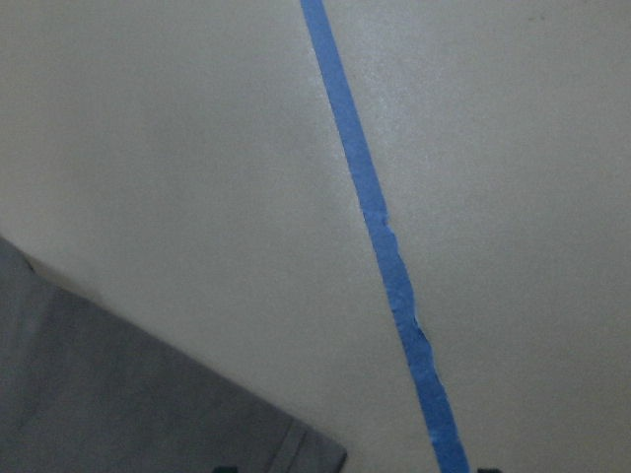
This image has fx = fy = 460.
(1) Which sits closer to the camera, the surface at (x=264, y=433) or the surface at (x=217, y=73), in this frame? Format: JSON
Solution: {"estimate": "surface at (x=264, y=433)"}
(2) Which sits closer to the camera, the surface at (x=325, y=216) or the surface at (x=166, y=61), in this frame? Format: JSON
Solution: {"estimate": "surface at (x=325, y=216)"}
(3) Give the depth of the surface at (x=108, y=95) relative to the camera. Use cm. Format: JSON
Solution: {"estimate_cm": 22.4}
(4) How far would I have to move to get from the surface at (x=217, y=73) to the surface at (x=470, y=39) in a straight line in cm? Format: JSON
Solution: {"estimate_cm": 11.7}
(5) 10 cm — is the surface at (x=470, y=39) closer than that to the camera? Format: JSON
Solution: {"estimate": false}
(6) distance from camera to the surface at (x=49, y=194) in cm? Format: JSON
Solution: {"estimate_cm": 21.5}
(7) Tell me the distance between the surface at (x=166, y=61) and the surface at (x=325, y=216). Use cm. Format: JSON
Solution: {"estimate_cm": 11.5}
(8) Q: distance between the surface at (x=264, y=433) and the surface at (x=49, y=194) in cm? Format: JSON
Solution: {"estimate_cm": 14.8}
